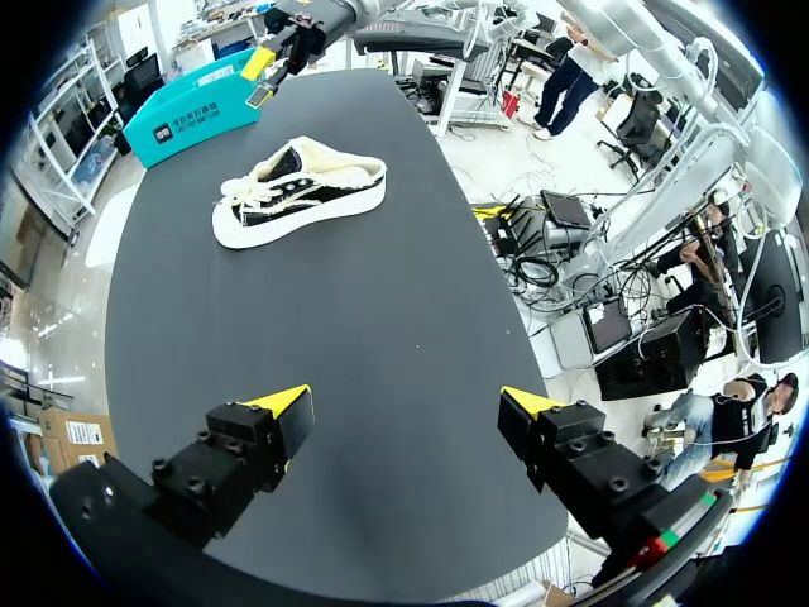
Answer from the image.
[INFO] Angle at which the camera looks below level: 70 degrees
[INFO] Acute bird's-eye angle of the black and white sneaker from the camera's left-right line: 23 degrees
